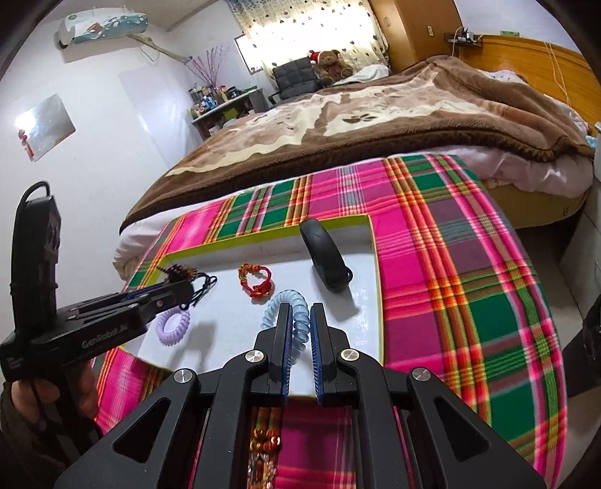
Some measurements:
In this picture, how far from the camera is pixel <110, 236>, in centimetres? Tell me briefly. Looking through the camera, pixel <110, 236> is about 114.1 cm away.
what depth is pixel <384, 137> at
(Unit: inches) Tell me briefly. From the lens, pixel <384, 137> is about 15.9 in away.
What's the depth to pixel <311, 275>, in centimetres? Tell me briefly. The camera sees pixel <311, 275> at a depth of 21.4 cm.
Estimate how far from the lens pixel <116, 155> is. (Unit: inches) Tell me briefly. Pixel <116, 155> sits 46.2 in from the camera.
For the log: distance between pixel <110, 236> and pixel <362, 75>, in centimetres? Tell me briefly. Measured point to point, pixel <110, 236> and pixel <362, 75> are 246.6 cm apart.
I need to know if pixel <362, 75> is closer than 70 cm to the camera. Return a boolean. false
